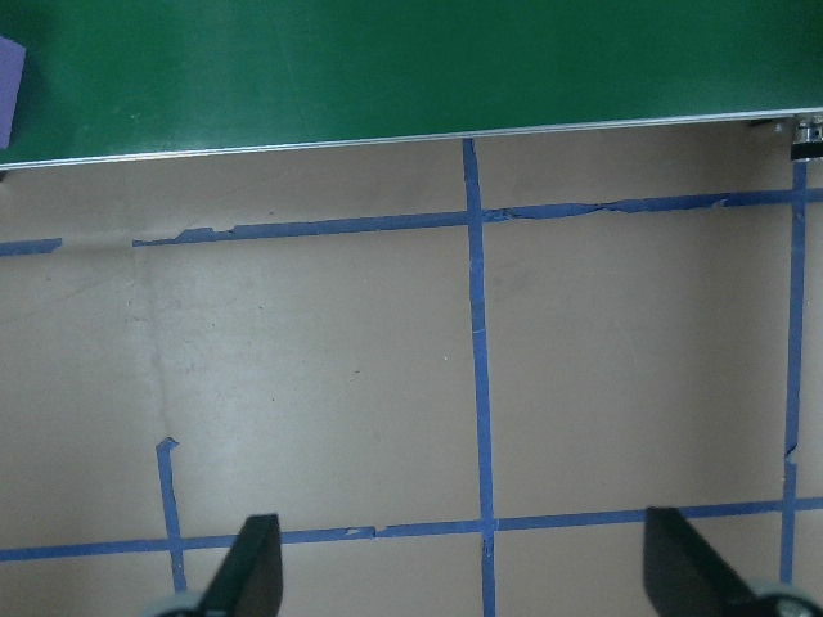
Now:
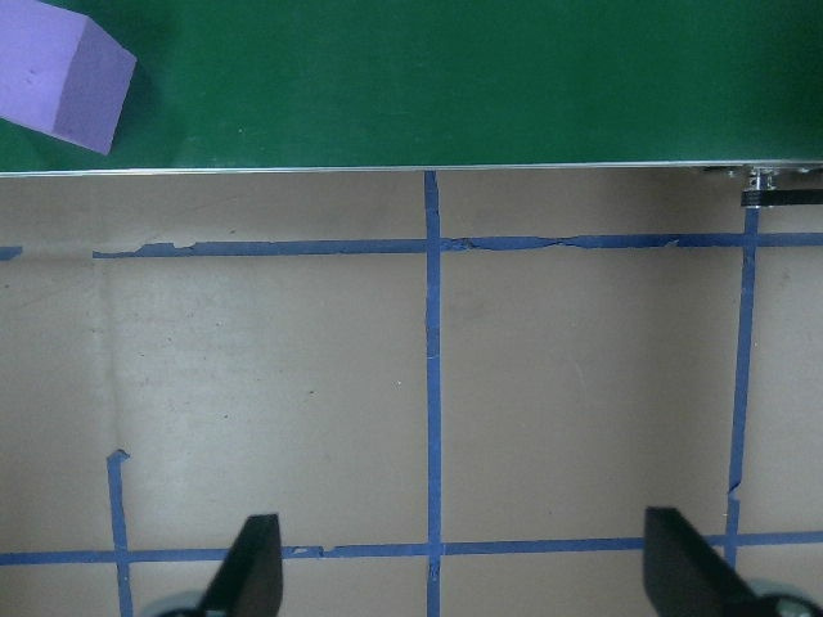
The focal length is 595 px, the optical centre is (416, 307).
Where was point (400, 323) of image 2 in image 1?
[444, 298]
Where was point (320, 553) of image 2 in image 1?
[373, 533]
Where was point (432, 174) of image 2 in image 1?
[469, 143]
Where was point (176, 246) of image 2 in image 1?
[216, 230]
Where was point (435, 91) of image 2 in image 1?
[476, 55]
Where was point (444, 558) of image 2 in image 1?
[497, 534]
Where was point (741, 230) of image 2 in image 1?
[789, 186]
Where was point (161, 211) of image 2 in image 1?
[198, 196]
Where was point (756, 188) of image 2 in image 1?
[806, 140]
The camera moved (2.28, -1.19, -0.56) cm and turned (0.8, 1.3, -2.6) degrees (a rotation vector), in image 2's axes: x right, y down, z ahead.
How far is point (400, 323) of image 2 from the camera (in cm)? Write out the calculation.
Match in image 1: (444, 298)
Lens distortion: small
Without the rotation = (444, 298) rotated by (-0.8, -1.3, 2.6) degrees = (431, 307)
Parallax in x = 431 - 400 = 31 px
Pixels from centre = 431 - 416 = 15 px
Depth = (focal length * move right - pixels from centre * move ahead) / parallax = (595 * 2.28 - 15 * (-0.56)) / 31 = (1356.6 - (-8.4)) / 31 = 1365 / 31 = 44.0 cm
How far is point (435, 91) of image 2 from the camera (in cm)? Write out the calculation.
Match in image 1: (476, 55)
Lens distortion: small
Without the rotation = (476, 55) rotated by (-0.8, -1.3, 2.6) degrees = (473, 68)
Parallax in x = 473 - 435 = 38 px
Pixels from centre = 473 - 416 = 57 px
Depth = (focal length * move right - pixels from centre * move ahead) / parallax = (595 * 2.28 - 57 * (-0.56)) / 38 = (1356.6 - (-31.92)) / 38 = 1388.52 / 38 = 36.5 cm
